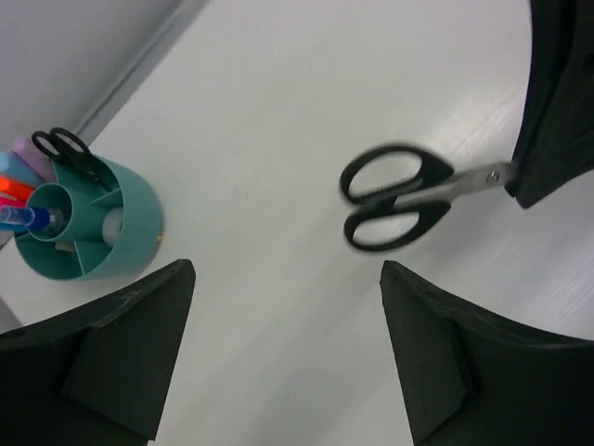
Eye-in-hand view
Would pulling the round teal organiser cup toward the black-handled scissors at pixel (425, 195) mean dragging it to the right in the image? yes
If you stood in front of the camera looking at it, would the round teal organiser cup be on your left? no
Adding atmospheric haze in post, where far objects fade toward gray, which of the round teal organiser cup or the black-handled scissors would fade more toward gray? the round teal organiser cup
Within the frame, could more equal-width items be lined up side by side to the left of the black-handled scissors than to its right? yes
